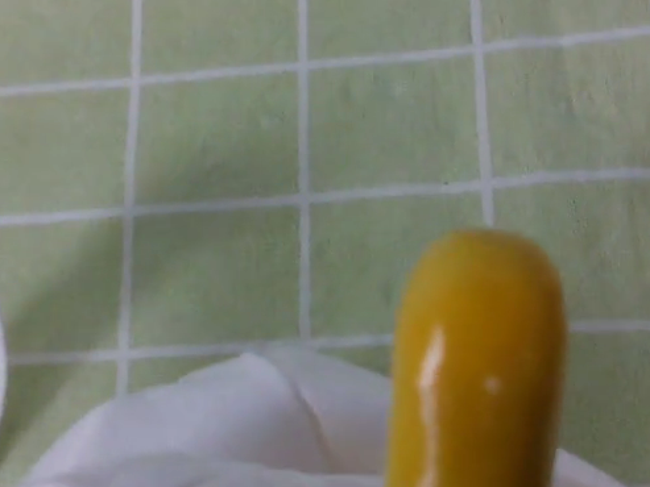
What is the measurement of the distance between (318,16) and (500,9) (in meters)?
0.050

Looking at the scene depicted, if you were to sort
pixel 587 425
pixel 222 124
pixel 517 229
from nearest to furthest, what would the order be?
1. pixel 587 425
2. pixel 517 229
3. pixel 222 124

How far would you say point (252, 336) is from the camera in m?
0.306

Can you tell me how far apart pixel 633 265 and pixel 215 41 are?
0.132 metres

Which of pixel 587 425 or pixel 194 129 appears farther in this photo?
pixel 194 129

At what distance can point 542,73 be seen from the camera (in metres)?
0.318

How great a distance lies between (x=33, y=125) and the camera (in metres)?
0.340

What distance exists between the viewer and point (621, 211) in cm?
30.1

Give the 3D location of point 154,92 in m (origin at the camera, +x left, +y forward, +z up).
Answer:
(0.047, 0.337, 0.042)

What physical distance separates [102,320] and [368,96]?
9.3 centimetres

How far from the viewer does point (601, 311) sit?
0.958ft

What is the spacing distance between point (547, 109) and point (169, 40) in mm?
108

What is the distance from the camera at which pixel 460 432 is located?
0.313 ft

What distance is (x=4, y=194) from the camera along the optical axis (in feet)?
1.094

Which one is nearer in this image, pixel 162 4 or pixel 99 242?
pixel 99 242

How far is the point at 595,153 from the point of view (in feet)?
1.008

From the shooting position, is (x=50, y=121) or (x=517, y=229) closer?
(x=517, y=229)

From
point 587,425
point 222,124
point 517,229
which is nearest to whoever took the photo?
point 587,425

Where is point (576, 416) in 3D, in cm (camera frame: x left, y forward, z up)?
(-6.0, 28.4, -4.2)

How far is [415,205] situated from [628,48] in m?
0.071

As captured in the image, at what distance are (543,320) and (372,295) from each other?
0.206 meters

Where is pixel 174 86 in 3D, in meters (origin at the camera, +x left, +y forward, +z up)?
(0.042, 0.336, 0.044)

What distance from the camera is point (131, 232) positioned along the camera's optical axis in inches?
12.71
